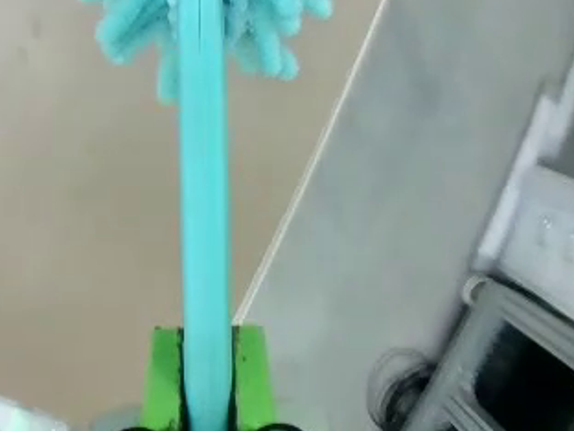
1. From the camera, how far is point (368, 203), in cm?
The camera is 139.0 centimetres from point (368, 203).
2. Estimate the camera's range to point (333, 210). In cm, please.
It's roughly 137.6 centimetres from the lens.
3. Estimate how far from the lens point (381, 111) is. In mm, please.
1343 millimetres.
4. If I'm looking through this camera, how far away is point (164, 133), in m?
It's about 0.455 metres away.
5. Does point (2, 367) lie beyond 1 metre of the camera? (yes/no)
no
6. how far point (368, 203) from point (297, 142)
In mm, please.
Close to 928 millimetres.
